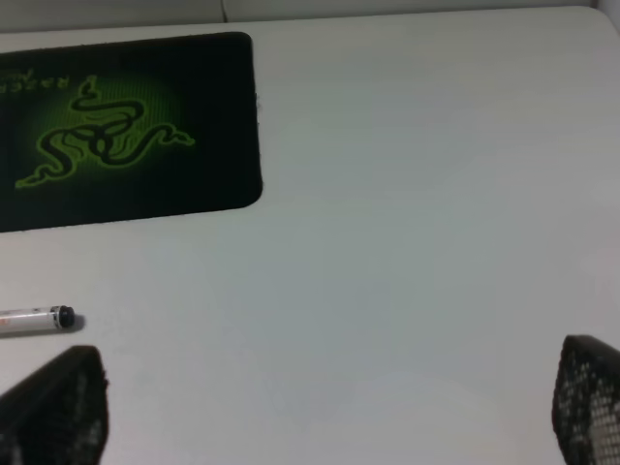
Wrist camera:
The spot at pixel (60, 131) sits 21 inches from the camera.
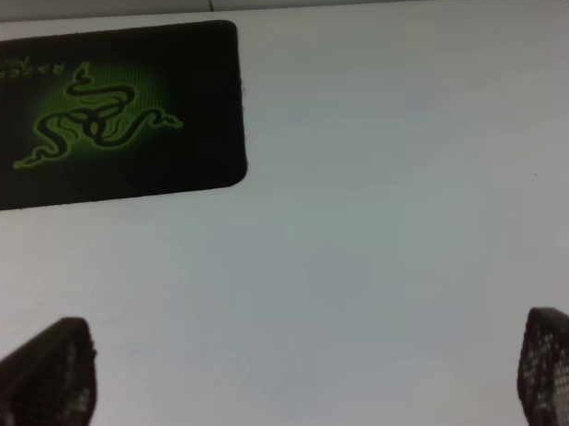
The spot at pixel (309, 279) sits 17 inches from the camera.
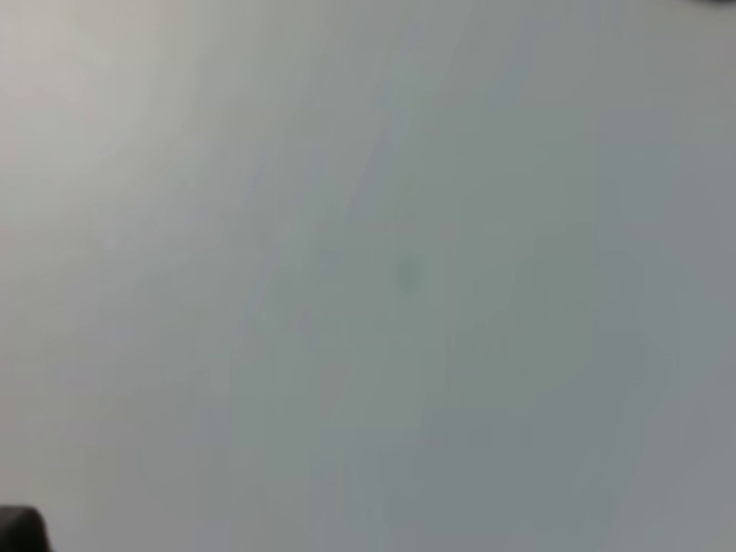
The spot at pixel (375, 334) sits 16 inches from the camera.
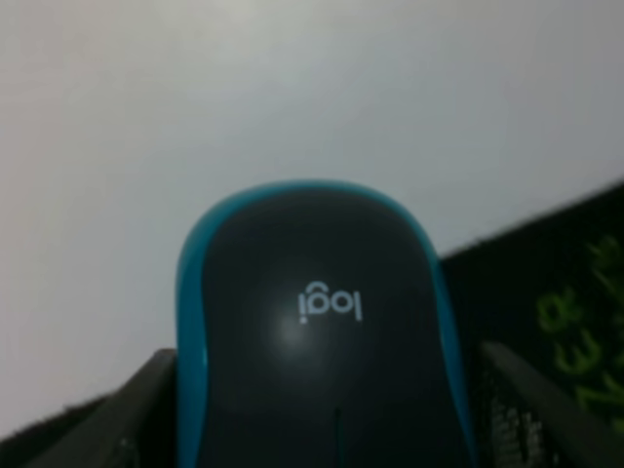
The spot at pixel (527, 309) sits 7 inches from the camera.
